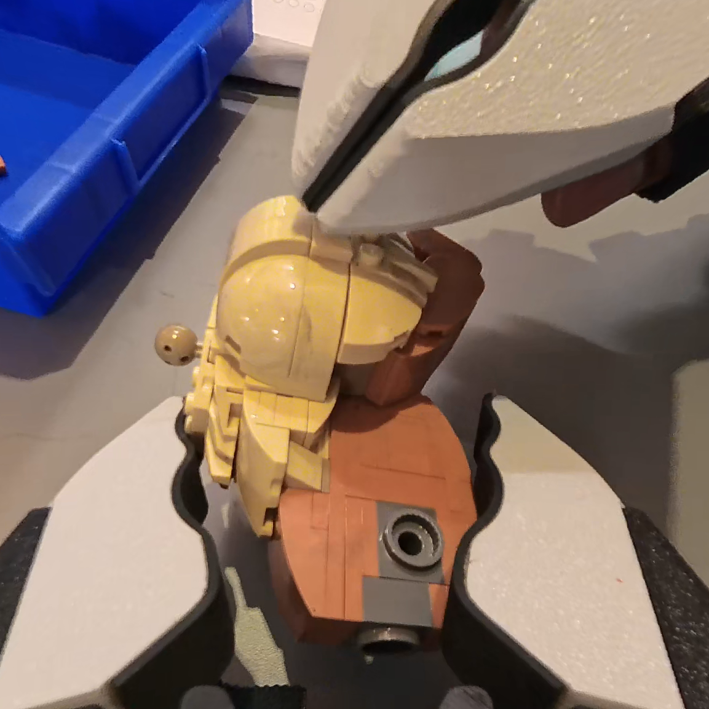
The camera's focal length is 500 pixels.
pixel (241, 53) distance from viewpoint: 29.3 cm
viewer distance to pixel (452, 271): 11.2 cm
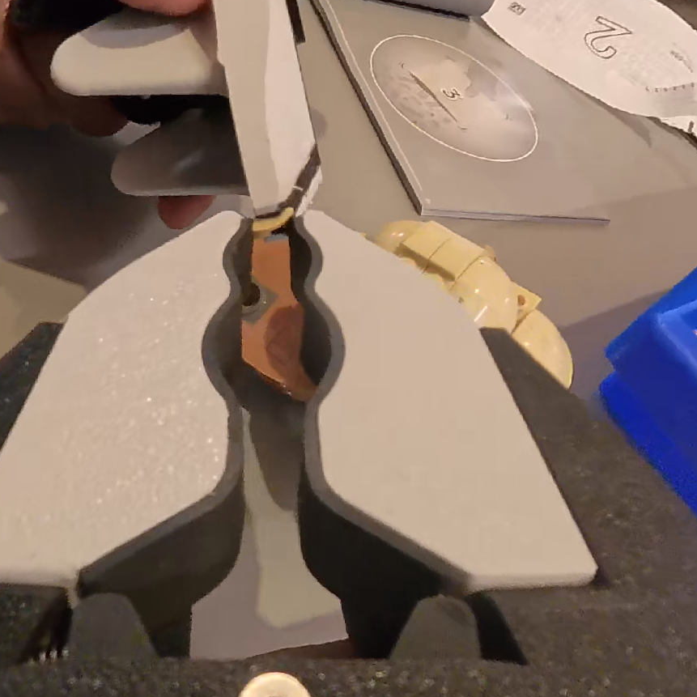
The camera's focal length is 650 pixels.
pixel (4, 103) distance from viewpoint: 18.7 cm
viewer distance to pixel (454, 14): 42.9 cm
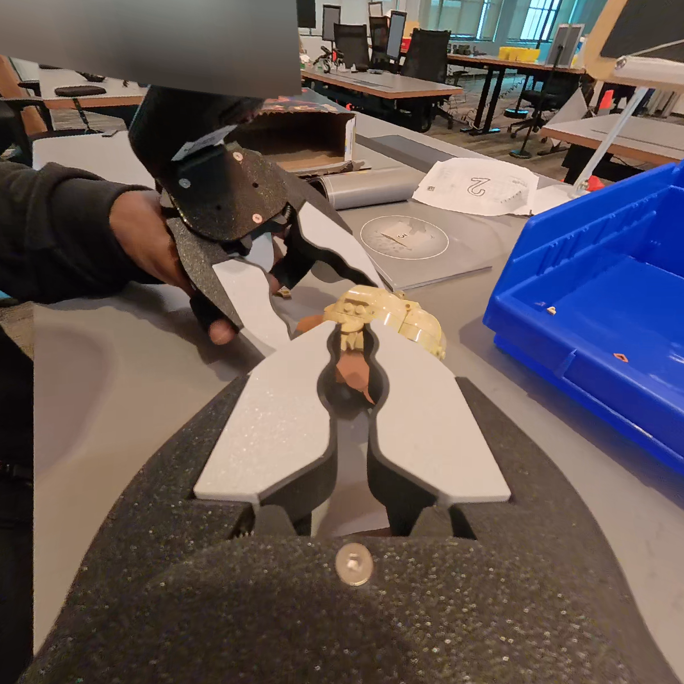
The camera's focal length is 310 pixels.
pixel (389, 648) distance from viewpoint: 4.1 cm
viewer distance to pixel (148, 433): 20.2 cm
